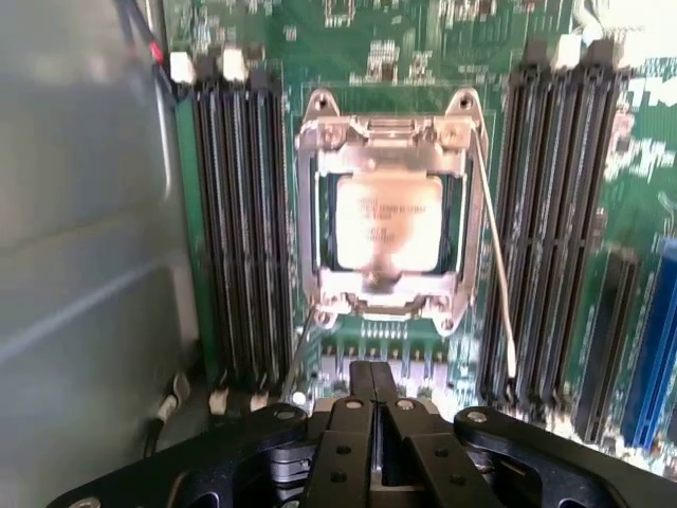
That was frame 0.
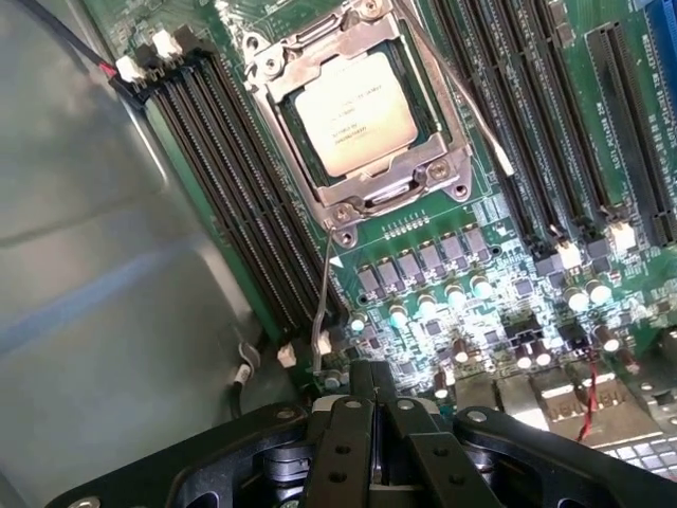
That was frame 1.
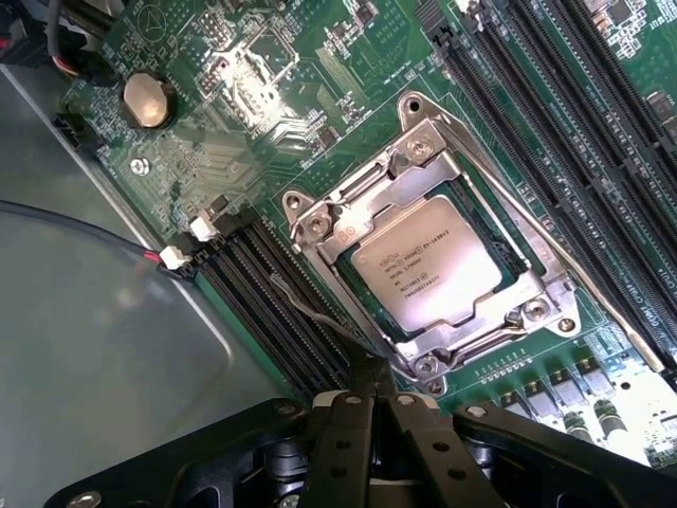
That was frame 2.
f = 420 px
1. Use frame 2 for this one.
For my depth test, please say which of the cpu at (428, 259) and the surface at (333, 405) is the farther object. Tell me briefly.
The cpu at (428, 259) is deeper.
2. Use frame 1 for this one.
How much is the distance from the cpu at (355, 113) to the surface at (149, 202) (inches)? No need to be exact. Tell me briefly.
The distance is about 4 inches.
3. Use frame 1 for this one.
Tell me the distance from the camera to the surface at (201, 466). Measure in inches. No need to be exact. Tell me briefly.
Depth: 3 inches.
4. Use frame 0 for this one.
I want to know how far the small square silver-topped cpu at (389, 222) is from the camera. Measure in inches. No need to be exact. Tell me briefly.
Maybe 7 inches.
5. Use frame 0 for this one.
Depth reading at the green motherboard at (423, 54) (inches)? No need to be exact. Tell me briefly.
Looks like 6 inches.
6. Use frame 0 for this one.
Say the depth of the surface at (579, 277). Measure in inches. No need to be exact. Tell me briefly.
7 inches.
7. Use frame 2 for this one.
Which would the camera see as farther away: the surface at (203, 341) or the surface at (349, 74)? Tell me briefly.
The surface at (203, 341) is deeper.
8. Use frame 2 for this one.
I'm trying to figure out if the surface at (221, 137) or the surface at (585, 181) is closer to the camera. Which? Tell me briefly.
The surface at (585, 181), I think.
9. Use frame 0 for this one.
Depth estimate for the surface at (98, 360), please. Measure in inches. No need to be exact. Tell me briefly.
6 inches.
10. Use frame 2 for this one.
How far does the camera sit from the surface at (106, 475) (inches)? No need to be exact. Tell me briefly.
I'd estimate 3 inches.
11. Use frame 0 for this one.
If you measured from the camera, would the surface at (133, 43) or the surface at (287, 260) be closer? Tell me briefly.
I'd say the surface at (133, 43).
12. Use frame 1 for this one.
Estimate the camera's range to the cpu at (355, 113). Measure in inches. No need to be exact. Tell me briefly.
It's about 7 inches away.
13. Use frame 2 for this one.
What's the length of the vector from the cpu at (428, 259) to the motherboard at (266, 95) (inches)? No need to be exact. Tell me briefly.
Just about 3 inches.
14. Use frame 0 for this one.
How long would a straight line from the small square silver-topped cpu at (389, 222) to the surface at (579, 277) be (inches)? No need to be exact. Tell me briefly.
They're about 3 inches apart.
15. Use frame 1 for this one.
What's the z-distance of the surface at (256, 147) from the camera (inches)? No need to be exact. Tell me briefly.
7 inches from the camera.
